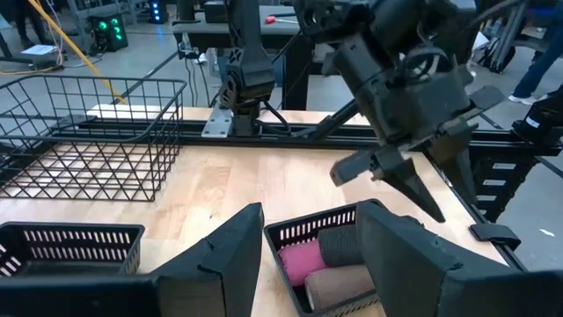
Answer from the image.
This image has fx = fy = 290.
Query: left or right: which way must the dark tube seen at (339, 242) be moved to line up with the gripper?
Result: left
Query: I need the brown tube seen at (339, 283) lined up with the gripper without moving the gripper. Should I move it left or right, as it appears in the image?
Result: left
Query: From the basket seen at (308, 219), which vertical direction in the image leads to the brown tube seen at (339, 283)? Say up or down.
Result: down
